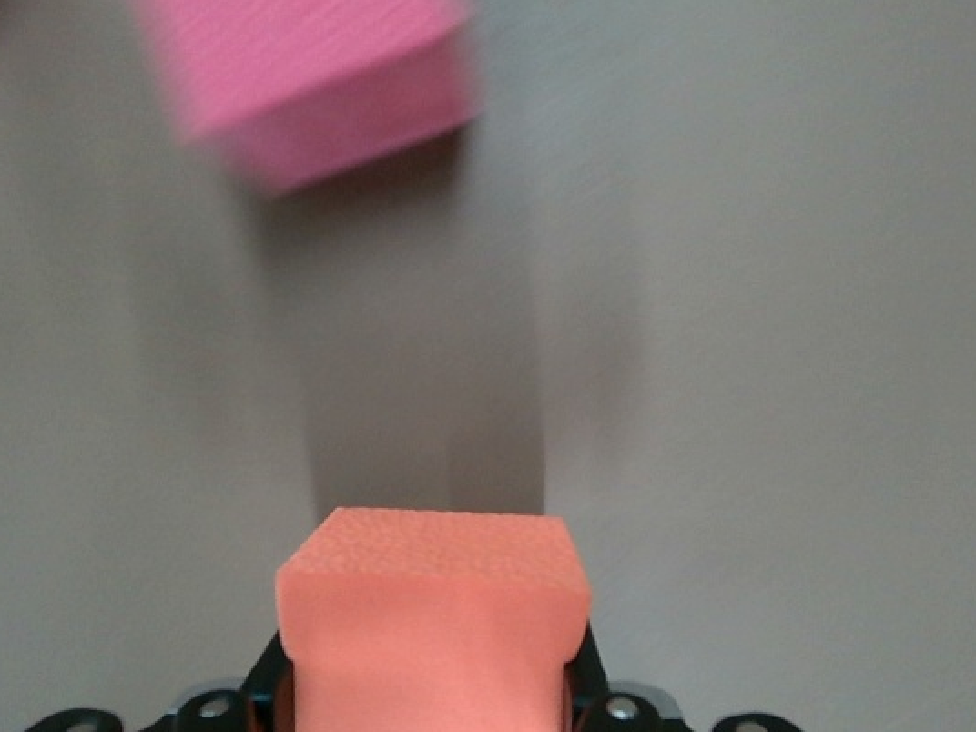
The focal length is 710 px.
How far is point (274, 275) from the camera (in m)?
0.205
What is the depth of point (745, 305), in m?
0.202
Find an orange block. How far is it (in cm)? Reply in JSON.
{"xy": [432, 625], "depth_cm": 12.6}
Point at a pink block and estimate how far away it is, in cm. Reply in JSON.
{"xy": [306, 68], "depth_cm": 14.2}
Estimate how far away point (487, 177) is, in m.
0.201
